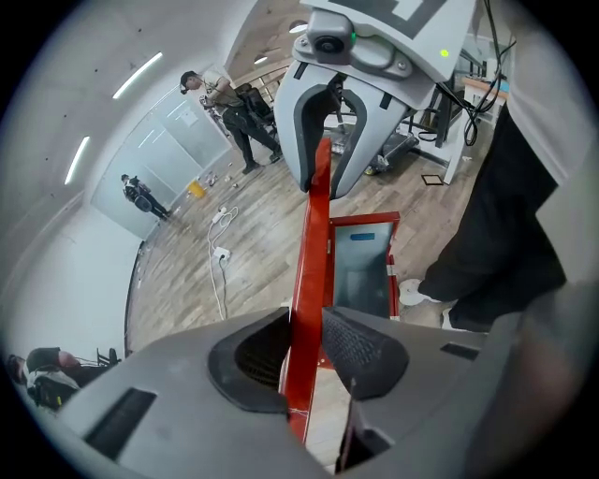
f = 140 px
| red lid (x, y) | (314, 234) |
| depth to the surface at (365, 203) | 98 centimetres |
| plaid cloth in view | false |
